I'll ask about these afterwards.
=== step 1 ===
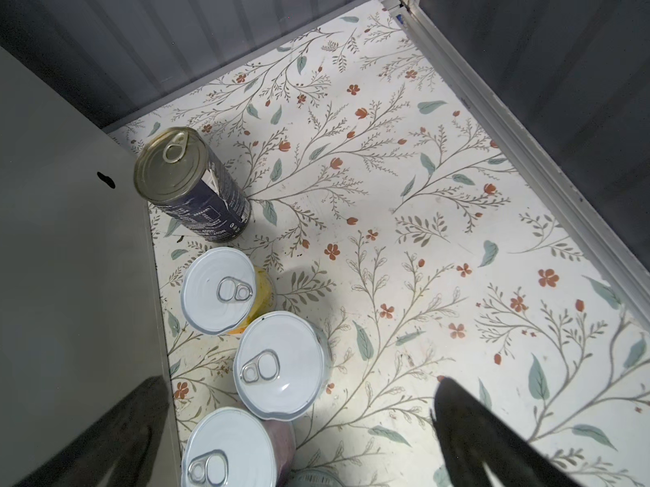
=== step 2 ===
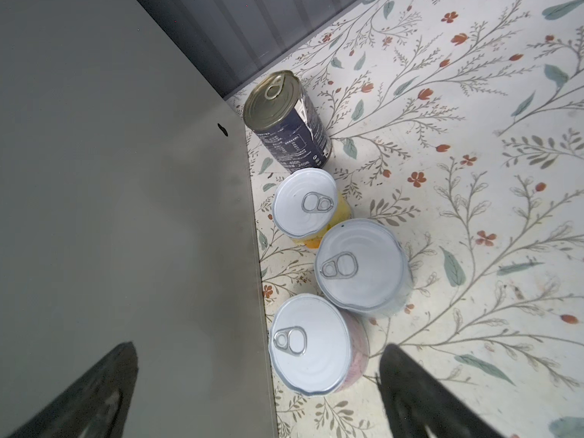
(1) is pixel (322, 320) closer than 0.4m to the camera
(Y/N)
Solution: Y
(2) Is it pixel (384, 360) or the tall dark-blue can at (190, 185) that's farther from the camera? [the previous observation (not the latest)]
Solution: Farther: pixel (384, 360)
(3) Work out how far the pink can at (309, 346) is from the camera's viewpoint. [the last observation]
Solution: Somewhere near 0.224m.
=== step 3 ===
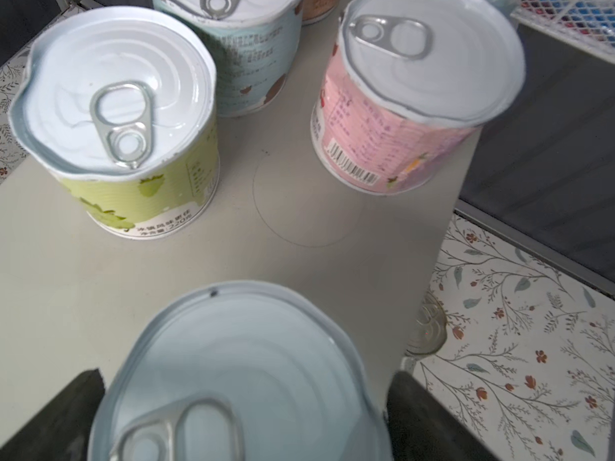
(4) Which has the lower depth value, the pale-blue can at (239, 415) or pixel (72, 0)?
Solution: The pale-blue can at (239, 415) is closest.
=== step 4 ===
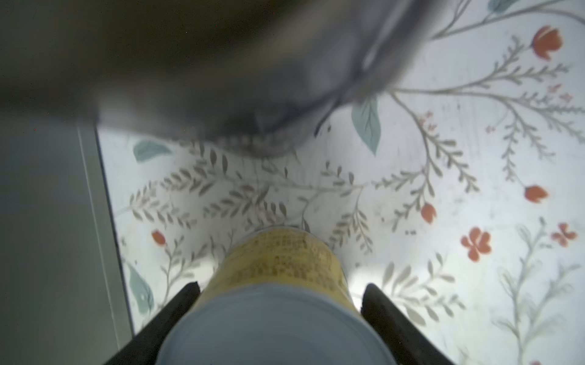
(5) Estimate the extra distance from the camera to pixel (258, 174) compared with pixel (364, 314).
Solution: Depth difference is 0.024m.
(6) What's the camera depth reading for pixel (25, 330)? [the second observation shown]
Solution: I'd say 0.110m.
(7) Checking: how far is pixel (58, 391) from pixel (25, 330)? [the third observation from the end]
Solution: I get 0.033m.
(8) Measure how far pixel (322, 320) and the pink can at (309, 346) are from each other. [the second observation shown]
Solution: 0.023m or so.
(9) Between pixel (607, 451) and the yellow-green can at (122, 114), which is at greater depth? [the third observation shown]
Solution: Pixel (607, 451) is the more distant one.
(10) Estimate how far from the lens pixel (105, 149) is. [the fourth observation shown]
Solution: About 0.119m from the camera.
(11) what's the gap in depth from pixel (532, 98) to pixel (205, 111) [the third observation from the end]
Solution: My estimate is 0.073m.
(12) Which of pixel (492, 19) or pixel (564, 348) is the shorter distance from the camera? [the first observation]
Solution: Pixel (564, 348) is closer.
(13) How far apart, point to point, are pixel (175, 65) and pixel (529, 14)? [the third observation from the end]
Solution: Straight line: 0.402m.
